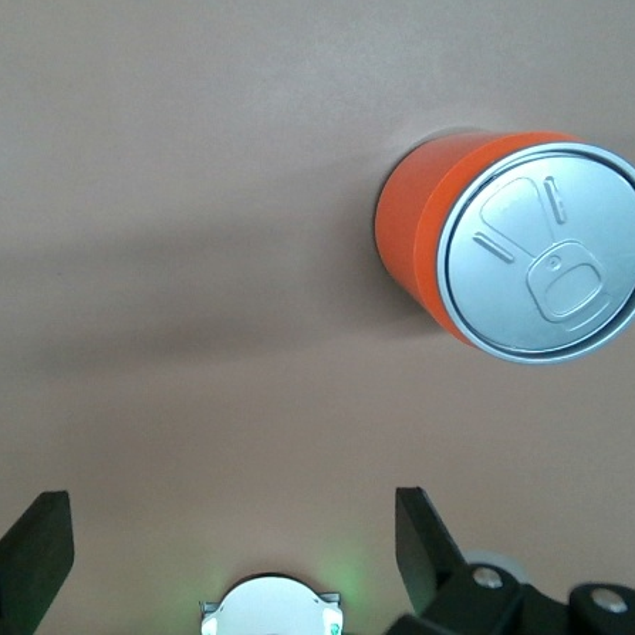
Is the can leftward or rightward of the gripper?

Right

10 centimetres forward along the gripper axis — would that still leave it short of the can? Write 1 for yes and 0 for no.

1

